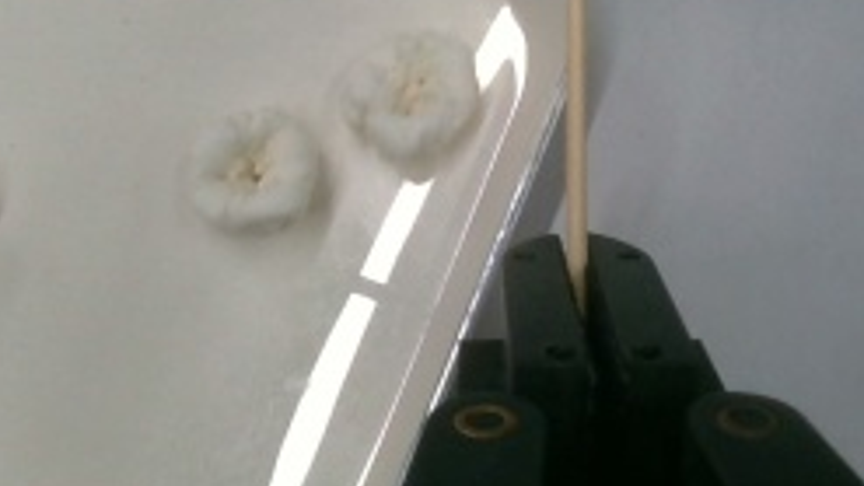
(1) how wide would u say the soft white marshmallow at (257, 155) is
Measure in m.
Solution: 0.022 meters
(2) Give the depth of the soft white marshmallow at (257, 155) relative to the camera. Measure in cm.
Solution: 13.3 centimeters
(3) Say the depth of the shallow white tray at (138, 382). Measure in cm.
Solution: 13.7 centimeters
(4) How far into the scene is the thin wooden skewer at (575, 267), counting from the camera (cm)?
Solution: 9.7 centimeters
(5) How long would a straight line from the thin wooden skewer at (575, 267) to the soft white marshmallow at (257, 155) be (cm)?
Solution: 6.5 centimeters
